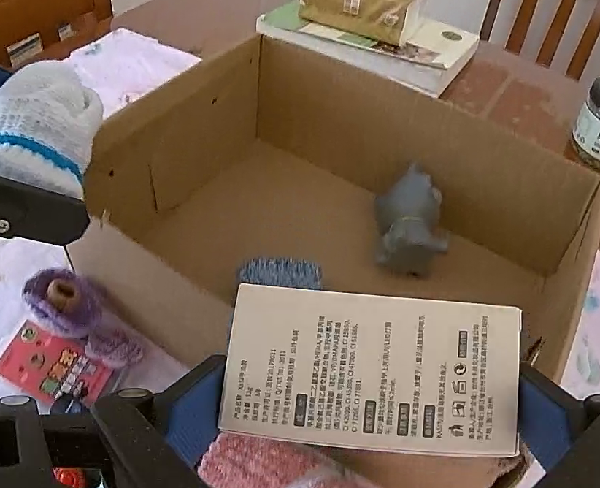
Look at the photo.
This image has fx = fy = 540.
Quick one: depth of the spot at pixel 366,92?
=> I'd say 383mm.
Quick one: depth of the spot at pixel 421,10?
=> I'd say 598mm.
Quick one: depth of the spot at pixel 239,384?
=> I'd say 123mm.
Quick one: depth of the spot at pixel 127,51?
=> I'd say 573mm.
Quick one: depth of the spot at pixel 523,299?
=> I'd say 375mm.
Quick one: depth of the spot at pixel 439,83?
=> I'd say 543mm.
